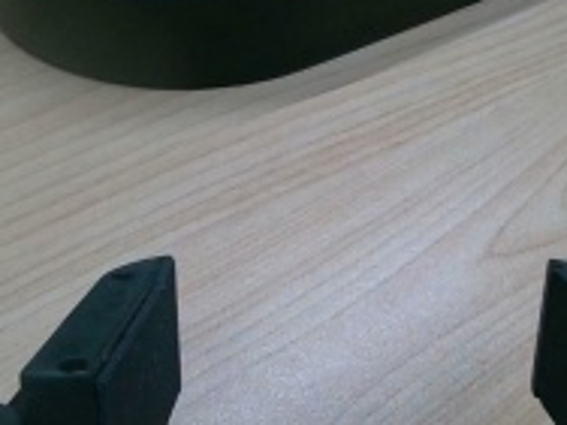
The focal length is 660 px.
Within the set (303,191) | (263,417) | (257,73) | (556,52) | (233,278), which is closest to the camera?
(263,417)

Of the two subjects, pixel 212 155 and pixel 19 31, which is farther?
pixel 19 31

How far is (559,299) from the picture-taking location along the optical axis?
0.092 metres

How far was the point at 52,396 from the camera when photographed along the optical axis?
0.220ft

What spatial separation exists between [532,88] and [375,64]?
2.08 inches

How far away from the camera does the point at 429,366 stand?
0.144 meters

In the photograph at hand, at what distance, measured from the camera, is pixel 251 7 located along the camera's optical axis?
20.1 centimetres

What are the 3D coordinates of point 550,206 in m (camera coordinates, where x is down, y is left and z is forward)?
(-0.001, -0.075, 0.182)

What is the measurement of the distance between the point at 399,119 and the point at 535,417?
0.339 ft

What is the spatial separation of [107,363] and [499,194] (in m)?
0.141

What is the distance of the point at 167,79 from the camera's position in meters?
0.210

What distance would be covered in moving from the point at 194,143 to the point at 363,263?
64mm

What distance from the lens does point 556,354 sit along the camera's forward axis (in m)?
0.092

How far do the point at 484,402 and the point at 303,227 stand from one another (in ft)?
0.209

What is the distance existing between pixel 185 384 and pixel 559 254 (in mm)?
101

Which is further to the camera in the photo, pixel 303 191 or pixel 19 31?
pixel 19 31

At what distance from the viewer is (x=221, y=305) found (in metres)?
0.154

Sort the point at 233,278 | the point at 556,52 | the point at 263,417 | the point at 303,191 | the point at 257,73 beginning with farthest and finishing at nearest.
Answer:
the point at 556,52 > the point at 257,73 > the point at 303,191 > the point at 233,278 > the point at 263,417

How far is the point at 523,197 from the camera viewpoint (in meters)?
0.184

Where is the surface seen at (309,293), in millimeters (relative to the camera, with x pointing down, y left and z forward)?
(20, -6, 158)

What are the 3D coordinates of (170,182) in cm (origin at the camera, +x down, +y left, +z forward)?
(-0.8, 3.1, 18.3)

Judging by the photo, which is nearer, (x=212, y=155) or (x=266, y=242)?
(x=266, y=242)

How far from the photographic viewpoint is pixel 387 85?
0.219m
